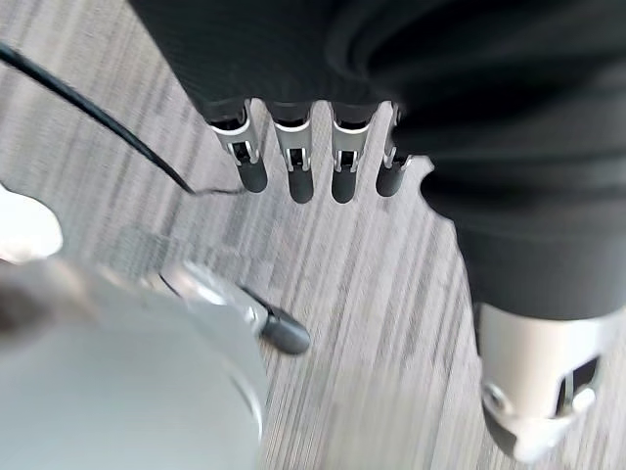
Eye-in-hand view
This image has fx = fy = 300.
<question>Which sits in front relative to the camera, the surface at <72, 223> or the surface at <160, 332>?</question>
<answer>surface at <160, 332></answer>
<question>is the camera less than 300mm away from the surface at <101, 357></question>
<answer>Yes</answer>
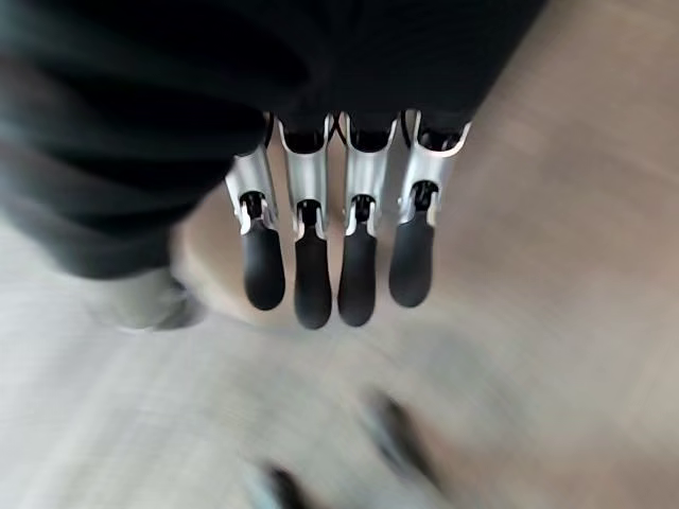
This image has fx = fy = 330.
<question>Which sits in front relative to the camera, the surface at <131, 150> or the surface at <59, 242>?</question>
<answer>surface at <131, 150></answer>
<question>is the camera less than 30mm away from the surface at <476, 76></question>
<answer>No</answer>
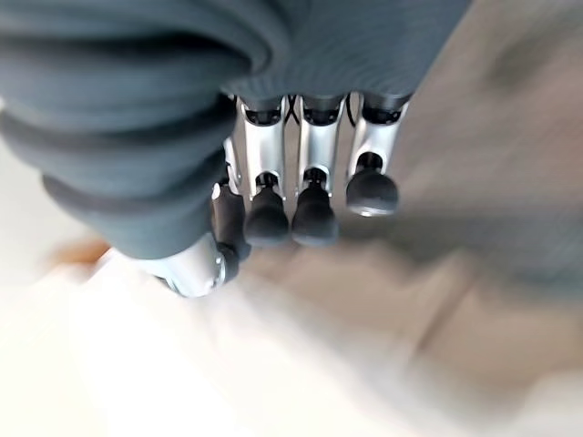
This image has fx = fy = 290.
<question>Which sits in front relative to the camera, the surface at <172, 177> or the surface at <221, 241>?</question>
<answer>surface at <172, 177></answer>
<question>is the camera less than 90mm away from the surface at <156, 176></question>
<answer>Yes</answer>
